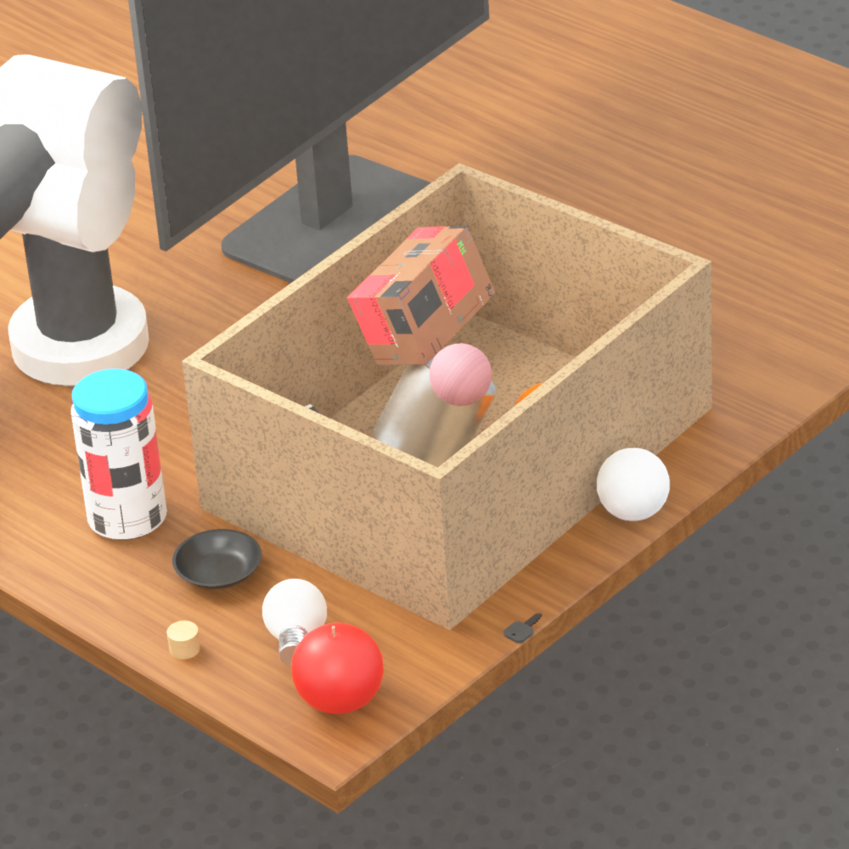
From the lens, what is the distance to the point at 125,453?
293.3 centimetres

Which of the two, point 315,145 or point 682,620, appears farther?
point 682,620

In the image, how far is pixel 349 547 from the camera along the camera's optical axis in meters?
2.907

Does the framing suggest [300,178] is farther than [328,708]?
Yes

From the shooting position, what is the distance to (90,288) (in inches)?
124.69

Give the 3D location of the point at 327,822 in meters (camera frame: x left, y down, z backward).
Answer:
(0.109, 0.446, -3.634)

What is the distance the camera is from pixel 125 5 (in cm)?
379.7

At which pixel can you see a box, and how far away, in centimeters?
(421, 295), 296.2 centimeters

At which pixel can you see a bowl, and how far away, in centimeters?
(216, 559), 296.3 centimeters

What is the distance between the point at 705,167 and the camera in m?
3.448

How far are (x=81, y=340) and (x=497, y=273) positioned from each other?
0.415 meters

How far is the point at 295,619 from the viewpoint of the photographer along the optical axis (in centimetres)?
282.8

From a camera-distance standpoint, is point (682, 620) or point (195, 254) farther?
point (682, 620)

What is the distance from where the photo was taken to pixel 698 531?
4006 mm

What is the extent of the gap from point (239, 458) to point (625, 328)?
369 mm

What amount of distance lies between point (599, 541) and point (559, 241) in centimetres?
32.3

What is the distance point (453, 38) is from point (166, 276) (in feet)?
1.325

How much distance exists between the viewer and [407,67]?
3.386 m

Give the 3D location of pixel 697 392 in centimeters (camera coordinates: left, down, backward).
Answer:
(-25.9, -3.0, -307.6)
